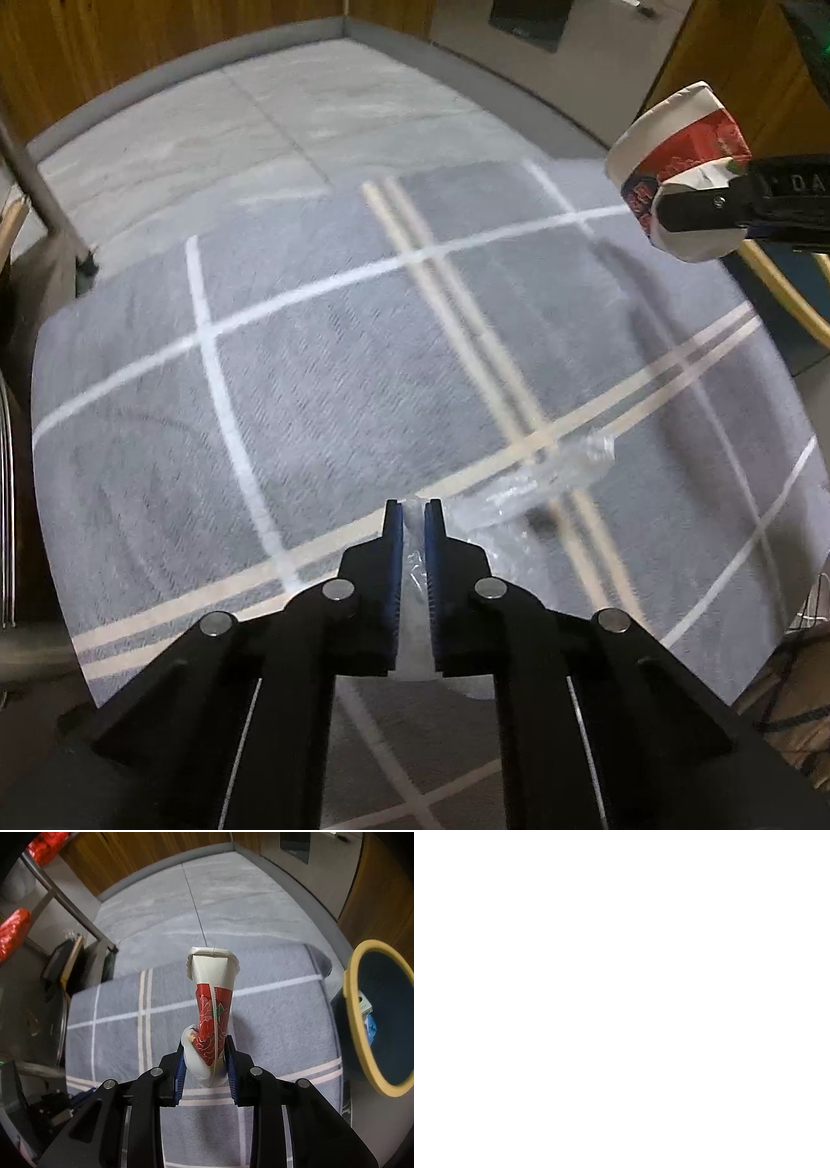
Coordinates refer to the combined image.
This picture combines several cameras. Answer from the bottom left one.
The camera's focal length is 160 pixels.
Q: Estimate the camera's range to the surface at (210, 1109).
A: approximately 165 mm
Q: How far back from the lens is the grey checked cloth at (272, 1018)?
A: approximately 182 mm
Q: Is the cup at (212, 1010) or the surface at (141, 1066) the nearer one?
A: the cup at (212, 1010)
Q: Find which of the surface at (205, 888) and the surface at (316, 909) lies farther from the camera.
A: the surface at (205, 888)
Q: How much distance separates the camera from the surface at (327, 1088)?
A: approximately 133 mm
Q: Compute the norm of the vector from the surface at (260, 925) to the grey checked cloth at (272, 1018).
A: approximately 458 mm
